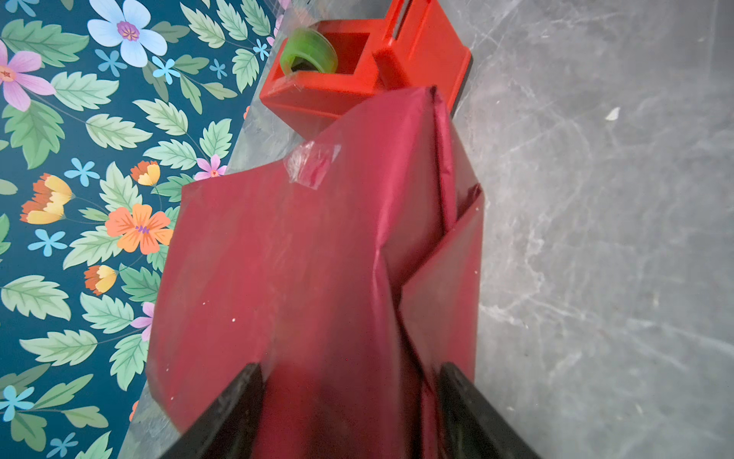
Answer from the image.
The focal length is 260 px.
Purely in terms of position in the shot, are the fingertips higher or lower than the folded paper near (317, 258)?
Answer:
lower
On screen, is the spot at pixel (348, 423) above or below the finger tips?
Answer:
below
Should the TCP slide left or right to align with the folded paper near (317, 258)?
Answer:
left
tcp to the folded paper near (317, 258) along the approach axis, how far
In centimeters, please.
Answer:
~1.6 cm
